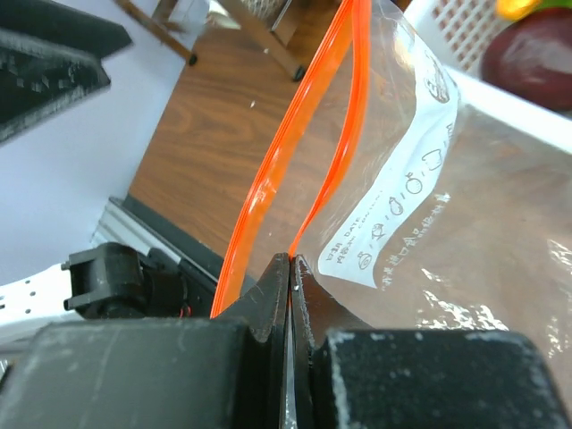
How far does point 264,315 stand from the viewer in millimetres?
83

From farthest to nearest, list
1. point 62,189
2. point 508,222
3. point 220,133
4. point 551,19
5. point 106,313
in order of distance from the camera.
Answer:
point 62,189 > point 220,133 > point 106,313 > point 508,222 > point 551,19

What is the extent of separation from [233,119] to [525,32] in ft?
1.26

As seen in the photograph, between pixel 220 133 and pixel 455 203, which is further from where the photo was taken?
pixel 220 133

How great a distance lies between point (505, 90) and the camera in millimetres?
266

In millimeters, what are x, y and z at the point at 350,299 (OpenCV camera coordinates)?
(60, 82, 363)

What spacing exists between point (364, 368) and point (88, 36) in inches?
10.31

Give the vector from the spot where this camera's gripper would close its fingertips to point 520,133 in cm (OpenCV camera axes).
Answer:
(14.6, -7.3, 7.2)

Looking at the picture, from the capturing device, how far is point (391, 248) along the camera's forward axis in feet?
1.15

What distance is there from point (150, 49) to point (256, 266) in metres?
0.45

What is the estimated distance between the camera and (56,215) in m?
0.62

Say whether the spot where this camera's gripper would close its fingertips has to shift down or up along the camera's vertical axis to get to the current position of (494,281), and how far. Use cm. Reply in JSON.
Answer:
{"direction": "down", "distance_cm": 3.4}

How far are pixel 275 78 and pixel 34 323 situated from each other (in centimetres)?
42.0

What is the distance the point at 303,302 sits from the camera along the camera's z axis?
9.3 centimetres

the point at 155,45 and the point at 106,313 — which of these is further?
the point at 155,45

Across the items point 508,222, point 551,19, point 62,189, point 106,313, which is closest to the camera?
point 551,19

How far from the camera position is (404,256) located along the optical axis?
1.125ft

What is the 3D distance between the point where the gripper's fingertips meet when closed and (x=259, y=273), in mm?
294

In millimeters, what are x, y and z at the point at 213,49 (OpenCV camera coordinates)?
(-140, -298, 611)

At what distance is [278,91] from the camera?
49.4 cm

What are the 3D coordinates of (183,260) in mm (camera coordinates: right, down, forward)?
(-161, 60, 518)

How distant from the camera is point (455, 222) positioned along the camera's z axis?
324mm

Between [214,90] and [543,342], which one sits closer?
[543,342]

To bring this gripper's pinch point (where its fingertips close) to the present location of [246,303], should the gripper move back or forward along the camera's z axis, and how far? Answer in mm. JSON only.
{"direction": "back", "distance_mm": 57}

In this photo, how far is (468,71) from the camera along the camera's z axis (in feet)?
1.11

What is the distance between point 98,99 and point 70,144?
0.09 meters

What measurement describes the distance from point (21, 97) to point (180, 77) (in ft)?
1.82
